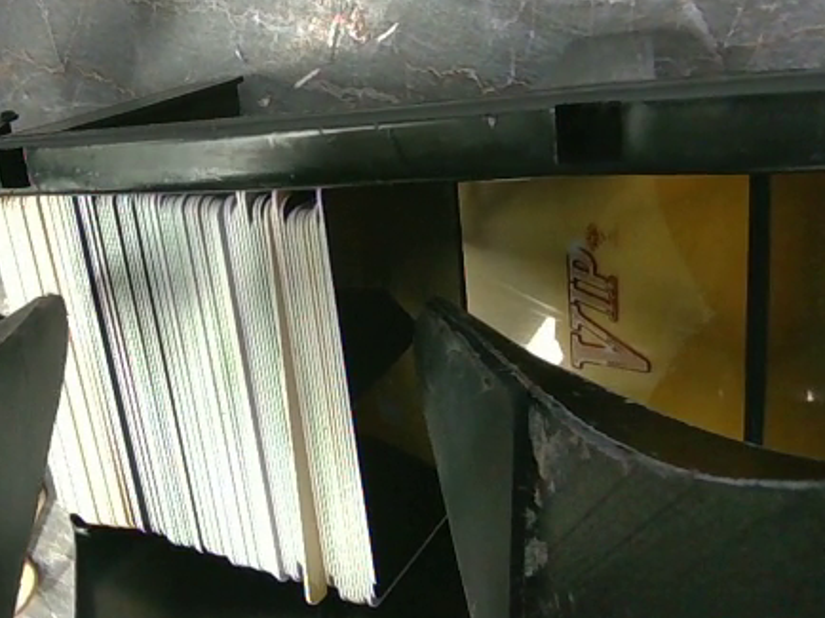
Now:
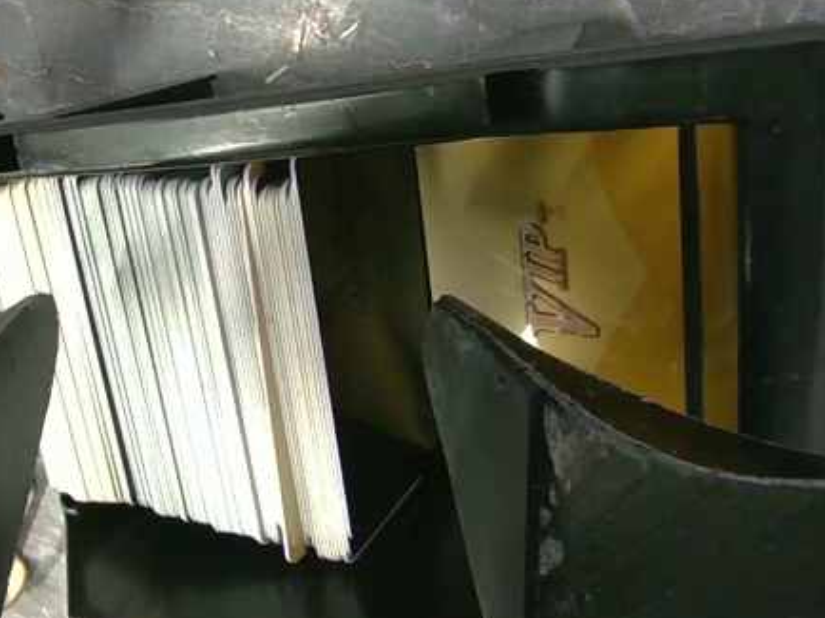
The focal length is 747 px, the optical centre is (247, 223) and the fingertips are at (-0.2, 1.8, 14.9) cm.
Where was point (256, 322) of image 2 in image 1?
[280, 351]
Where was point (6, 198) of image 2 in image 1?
[17, 213]
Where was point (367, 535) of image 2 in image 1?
[392, 578]
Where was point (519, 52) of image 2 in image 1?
[591, 77]
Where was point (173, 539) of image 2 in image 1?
[187, 567]
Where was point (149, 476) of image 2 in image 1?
[162, 502]
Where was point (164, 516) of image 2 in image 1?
[177, 545]
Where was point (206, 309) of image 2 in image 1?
[227, 334]
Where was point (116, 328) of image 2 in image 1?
[131, 349]
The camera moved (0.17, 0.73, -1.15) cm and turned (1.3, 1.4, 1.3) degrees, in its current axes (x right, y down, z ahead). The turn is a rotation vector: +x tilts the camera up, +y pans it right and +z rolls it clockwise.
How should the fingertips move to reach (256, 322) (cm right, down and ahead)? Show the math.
Same point in image 1: (280, 351)
Lens distortion: small
Without the rotation = (280, 351) rotated by (-1.3, -1.4, -1.3) degrees = (265, 368)
Parallax in y = 368 - 322 = 46 px
Pixels from centre = 368 - 223 = 145 px
Depth = (focal length * move down - pixels from centre * move ahead) / parallax = (747 * 0.73 - 145 * (-1.15)) / 46 = (545.31 - (-166.75)) / 46 = 712.06 / 46 = 15.5 cm
Right of the camera = (x - centre x) * depth / focal length = (256 - 247) * 15.5 / 747 = 0.2 cm
Down from the camera = (y - centre y) * depth / focal length = (322 - 223) * 15.5 / 747 = 2.1 cm
Offset = (right, down, depth) - fingertips = (0.2, 2.1, 15.5) - (-0.2, 1.8, 14.9) = (0.4, 0.3, 0.6) cm
Would closing now pinch that exact spot? yes
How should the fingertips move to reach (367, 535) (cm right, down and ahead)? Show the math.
Same point in image 1: (392, 578)
Lens distortion: small
Without the rotation = (392, 578) rotated by (-1.3, -1.4, -1.3) degrees = (383, 594)
Parallax in y = 594 - 535 = 59 px
Pixels from centre = 594 - 223 = 371 px
Depth = (focal length * move down - pixels from centre * move ahead) / parallax = (747 * 0.73 - 371 * (-1.15)) / 59 = (545.31 - (-426.65)) / 59 = 971.96 / 59 = 16.5 cm
Right of the camera = (x - centre x) * depth / focal length = (367 - 247) * 16.5 / 747 = 2.7 cm
Down from the camera = (y - centre y) * depth / focal length = (535 - 223) * 16.5 / 747 = 6.9 cm
Offset = (right, down, depth) - fingertips = (2.7, 6.9, 16.5) - (-0.2, 1.8, 14.9) = (2.9, 5.1, 1.6) cm
Would closing now pinch that exact spot? no
